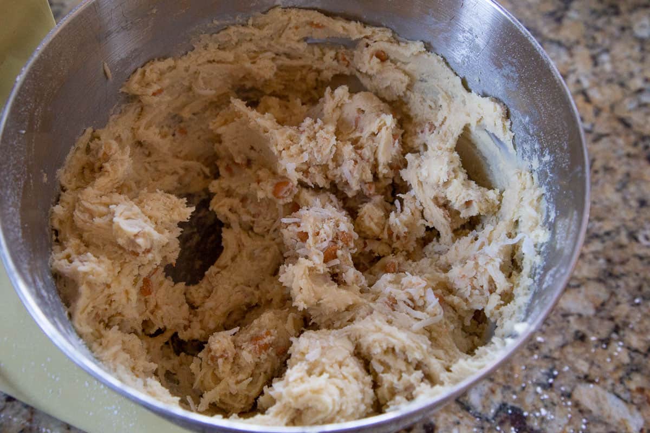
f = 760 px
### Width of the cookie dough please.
0.190 m.

